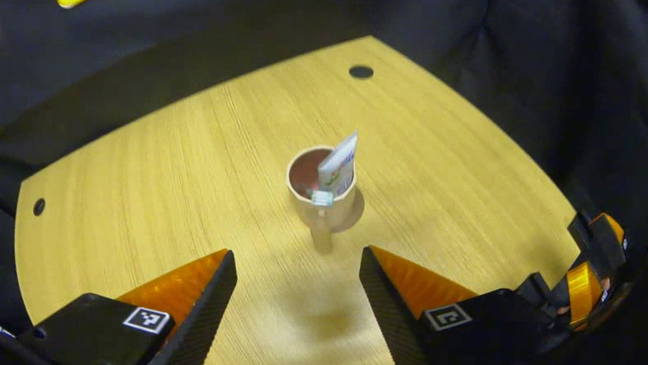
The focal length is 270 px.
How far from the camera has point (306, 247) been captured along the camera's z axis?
30.6 centimetres

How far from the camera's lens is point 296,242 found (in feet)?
1.01

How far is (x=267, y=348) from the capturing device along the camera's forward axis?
24.4cm

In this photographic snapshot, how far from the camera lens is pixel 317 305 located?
0.890ft
